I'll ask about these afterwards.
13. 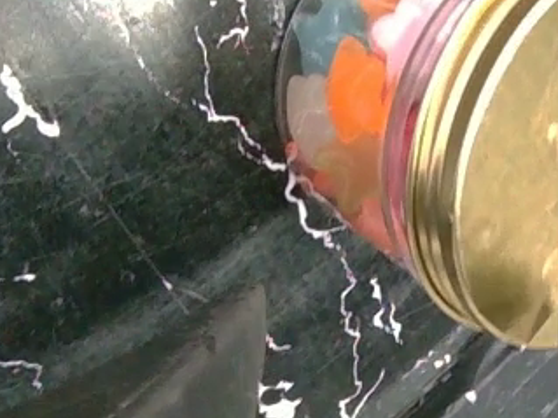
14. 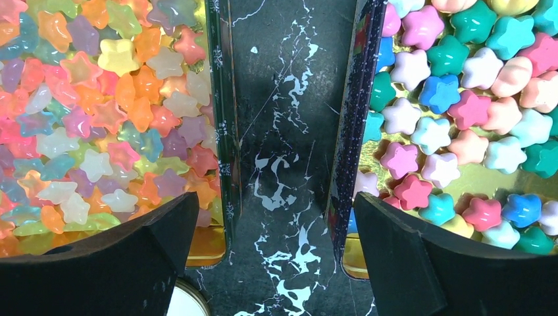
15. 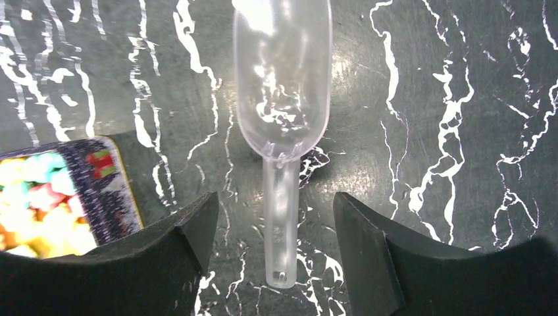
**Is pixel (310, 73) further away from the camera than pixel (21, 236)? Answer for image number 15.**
Nope.

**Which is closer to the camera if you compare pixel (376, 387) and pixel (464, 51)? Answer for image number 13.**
Pixel (464, 51).

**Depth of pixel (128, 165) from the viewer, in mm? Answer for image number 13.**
Approx. 170 mm.

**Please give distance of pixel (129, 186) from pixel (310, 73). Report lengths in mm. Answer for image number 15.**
Approx. 174 mm.

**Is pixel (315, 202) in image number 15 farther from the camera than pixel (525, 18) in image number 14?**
Yep.

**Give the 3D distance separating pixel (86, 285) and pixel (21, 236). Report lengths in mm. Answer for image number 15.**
Approx. 287 mm.

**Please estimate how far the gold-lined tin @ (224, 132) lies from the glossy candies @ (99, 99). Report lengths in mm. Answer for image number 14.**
Approx. 89 mm.

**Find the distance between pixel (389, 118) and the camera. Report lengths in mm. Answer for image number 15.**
Approx. 217 mm.

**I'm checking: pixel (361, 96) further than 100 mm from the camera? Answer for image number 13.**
Yep.

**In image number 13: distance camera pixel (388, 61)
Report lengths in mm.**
Approx. 140 mm.

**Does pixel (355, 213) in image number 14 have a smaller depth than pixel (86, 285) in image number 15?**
Nope.

